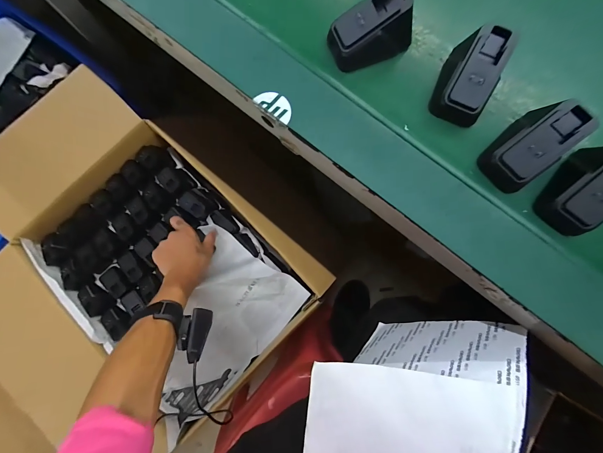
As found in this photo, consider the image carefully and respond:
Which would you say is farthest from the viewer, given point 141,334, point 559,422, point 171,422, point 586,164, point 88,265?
point 559,422

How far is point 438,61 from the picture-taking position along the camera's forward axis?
0.844 ft

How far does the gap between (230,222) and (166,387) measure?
1.150 ft

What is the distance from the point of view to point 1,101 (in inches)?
28.80

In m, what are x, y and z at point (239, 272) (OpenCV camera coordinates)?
(-0.124, 0.090, 0.554)

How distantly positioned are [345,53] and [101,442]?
1.225 feet

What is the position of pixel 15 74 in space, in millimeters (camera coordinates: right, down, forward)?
(-745, -397, 728)

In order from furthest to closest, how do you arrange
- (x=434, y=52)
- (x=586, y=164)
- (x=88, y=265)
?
(x=88, y=265)
(x=434, y=52)
(x=586, y=164)

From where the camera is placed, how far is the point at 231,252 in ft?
1.91

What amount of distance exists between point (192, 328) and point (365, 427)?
25.9cm

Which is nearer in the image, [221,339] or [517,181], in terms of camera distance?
[517,181]

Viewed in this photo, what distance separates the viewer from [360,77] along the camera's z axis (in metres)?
0.27

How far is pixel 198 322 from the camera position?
0.40 metres

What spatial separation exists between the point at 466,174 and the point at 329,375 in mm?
210

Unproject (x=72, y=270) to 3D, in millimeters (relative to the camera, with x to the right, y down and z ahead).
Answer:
(-464, 90, 565)

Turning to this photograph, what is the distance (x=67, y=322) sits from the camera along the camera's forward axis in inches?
21.32

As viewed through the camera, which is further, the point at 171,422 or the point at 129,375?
the point at 171,422

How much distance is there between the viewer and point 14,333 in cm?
52.2

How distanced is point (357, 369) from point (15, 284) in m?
0.66

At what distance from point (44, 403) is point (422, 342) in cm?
65.7

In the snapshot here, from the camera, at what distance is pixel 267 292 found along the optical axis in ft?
1.86

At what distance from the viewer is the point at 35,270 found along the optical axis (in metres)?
0.54
